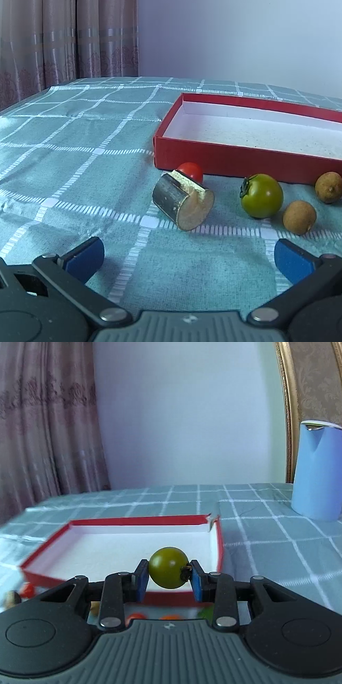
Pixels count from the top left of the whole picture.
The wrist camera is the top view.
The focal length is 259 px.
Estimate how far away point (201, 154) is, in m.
0.24
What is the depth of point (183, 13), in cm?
109.7
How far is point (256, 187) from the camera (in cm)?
19.0
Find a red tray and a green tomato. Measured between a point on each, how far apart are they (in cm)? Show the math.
Red tray: at (266, 163), depth ≈ 23.2 cm
Green tomato: at (262, 195), depth ≈ 18.8 cm
Difference across the image ≈ 3.1 cm
Depth difference = 23.2 - 18.8 = 4.4 cm
Distance = √(difference across the image² + depth difference²) = √(3.1² + 4.4²) = 5.4 cm
